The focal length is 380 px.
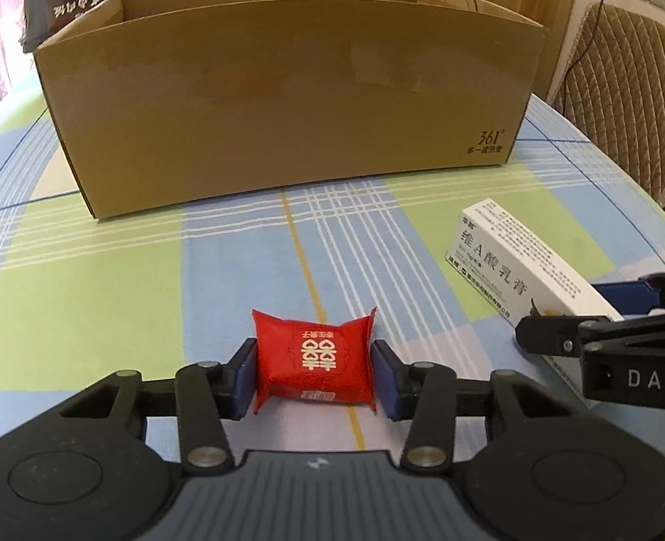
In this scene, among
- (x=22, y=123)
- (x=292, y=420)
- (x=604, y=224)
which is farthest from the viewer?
(x=22, y=123)

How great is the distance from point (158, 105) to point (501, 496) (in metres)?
0.22

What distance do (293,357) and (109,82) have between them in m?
0.17

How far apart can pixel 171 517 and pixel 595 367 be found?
0.14 meters

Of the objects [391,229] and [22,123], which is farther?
[22,123]

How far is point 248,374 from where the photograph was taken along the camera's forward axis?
0.395ft

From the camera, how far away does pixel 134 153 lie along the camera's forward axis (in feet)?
0.63

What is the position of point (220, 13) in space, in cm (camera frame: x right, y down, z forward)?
(-5.6, -12.9, 15.2)

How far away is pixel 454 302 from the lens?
0.626 ft

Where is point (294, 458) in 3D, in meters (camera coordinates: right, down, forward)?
(-0.007, 0.034, 0.061)

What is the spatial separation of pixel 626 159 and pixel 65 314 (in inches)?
35.44

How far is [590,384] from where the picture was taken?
11.1 centimetres

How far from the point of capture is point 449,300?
0.19 m

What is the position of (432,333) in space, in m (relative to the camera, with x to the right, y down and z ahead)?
(0.049, 0.031, 0.178)

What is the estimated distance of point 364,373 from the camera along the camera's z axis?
0.14 metres

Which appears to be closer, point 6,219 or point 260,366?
point 260,366

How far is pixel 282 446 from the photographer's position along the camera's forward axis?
137mm

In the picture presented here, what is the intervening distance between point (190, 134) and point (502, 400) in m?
0.20

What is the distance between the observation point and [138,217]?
8.48 inches

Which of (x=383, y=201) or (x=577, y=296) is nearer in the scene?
(x=577, y=296)

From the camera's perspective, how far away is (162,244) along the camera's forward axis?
0.20m

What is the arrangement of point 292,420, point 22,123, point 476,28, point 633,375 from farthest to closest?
point 22,123 → point 476,28 → point 292,420 → point 633,375

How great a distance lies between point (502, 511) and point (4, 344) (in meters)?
0.23
